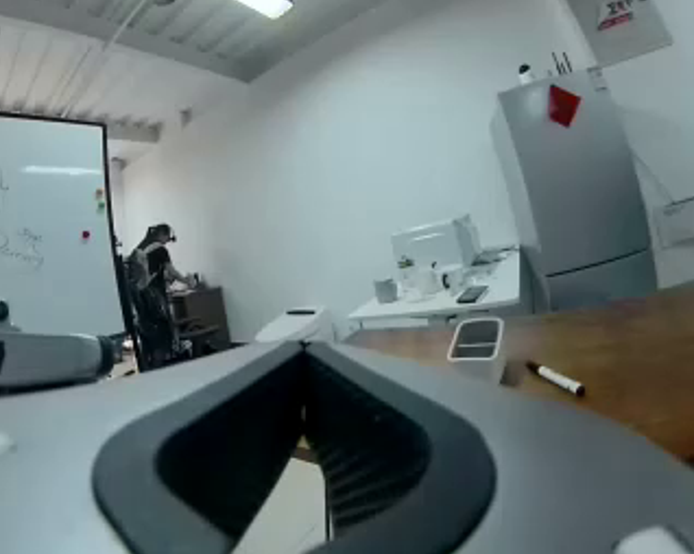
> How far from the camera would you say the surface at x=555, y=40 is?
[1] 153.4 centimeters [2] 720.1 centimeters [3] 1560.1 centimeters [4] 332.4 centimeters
1
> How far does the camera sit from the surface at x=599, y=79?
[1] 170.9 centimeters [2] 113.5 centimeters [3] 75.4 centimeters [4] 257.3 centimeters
2
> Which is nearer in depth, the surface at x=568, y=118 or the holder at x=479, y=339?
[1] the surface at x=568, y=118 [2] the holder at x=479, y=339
2
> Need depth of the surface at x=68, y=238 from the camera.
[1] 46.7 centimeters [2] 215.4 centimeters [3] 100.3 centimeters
3
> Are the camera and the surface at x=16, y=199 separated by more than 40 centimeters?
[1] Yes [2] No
1
